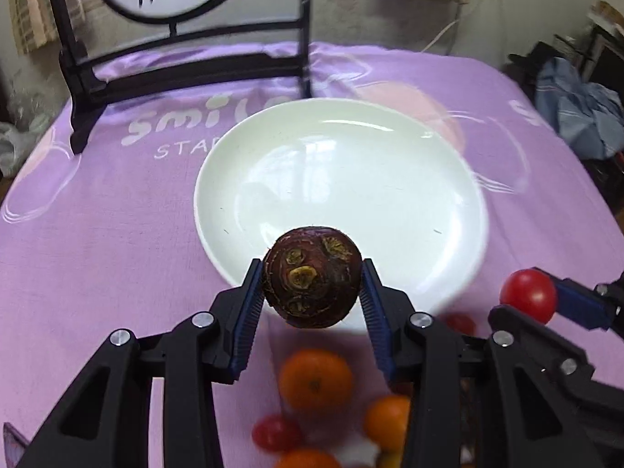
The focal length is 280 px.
vertically in the picture, does the dark brown fruit near x=313, y=265 go down or up to reach the orange near x=316, y=378?
A: down
B: up
=> A: down
What is the depth of the white plate near x=356, y=167 relative to the dark brown fruit near x=313, y=265, as seen from the camera: closer or farther?
A: closer
B: farther
=> B: farther
to bring the small red tomato near x=278, y=432 to the white plate near x=356, y=167, closer to camera or farther from camera?
A: closer
B: farther
=> B: farther
